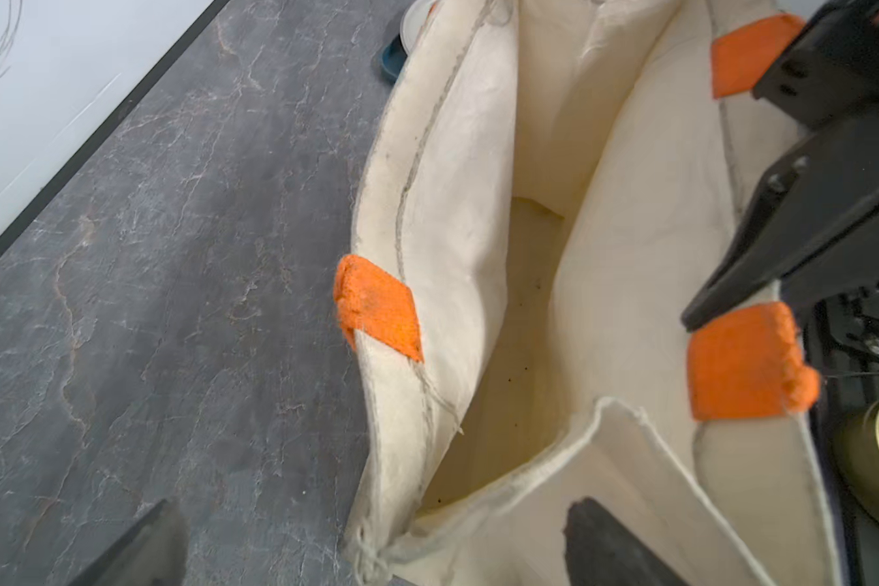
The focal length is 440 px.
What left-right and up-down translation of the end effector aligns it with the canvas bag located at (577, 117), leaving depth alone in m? Lining up the fingers on the canvas bag located at (577, 117) means moving them 0.14 metres right and 0.03 metres up.
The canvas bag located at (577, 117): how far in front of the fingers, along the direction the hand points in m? Only counting the approach direction, the canvas bag located at (577, 117) is forward of the fingertip plane by 0.26 metres.
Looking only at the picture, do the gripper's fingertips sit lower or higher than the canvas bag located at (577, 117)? In the picture, the gripper's fingertips appear lower than the canvas bag located at (577, 117).
